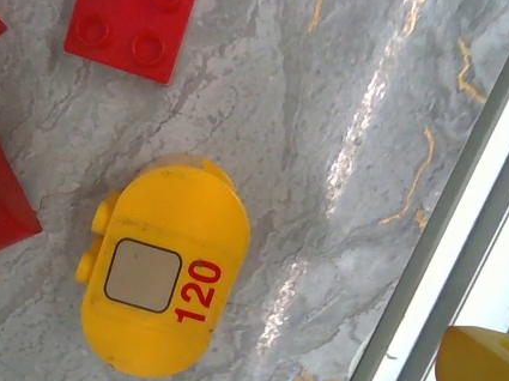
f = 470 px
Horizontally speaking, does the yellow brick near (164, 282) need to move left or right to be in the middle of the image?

right

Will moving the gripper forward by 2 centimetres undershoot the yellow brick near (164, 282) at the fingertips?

yes

